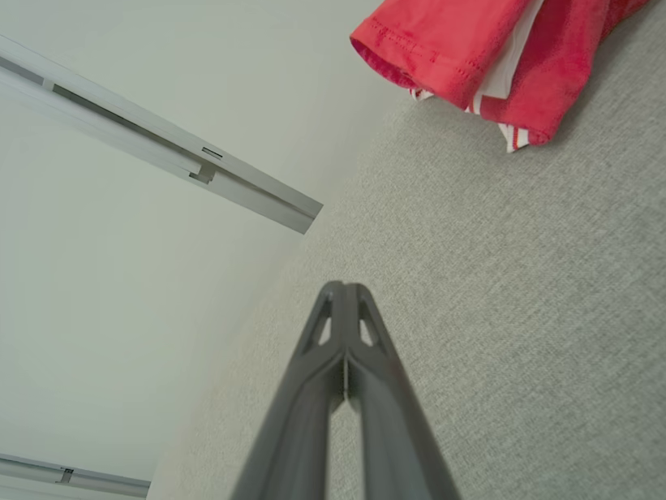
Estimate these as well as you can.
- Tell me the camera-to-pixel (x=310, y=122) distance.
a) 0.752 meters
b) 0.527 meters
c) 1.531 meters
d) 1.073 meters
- b
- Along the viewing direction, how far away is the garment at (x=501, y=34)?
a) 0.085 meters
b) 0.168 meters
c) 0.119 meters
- b
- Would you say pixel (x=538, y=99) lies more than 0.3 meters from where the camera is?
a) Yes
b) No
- b
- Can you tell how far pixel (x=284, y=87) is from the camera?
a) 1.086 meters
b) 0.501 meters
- b
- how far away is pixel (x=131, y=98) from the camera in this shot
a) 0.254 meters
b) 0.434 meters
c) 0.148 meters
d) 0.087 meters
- b
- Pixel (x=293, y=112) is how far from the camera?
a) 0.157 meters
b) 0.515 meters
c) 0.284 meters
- b
